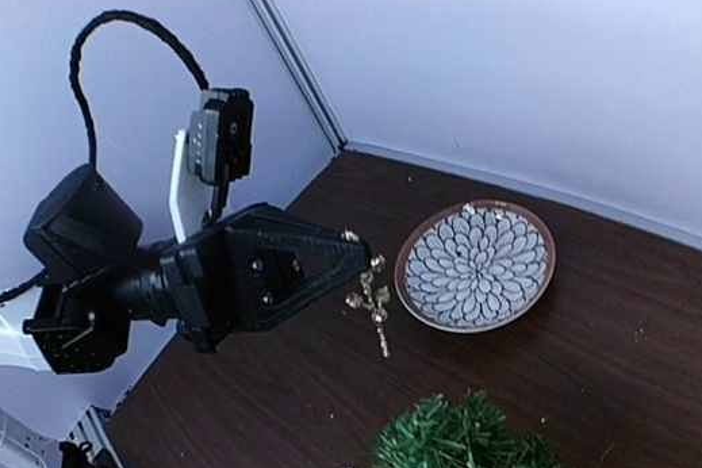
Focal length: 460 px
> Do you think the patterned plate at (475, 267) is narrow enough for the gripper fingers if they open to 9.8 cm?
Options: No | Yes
No
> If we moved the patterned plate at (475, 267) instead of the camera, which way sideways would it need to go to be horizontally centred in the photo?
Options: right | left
left
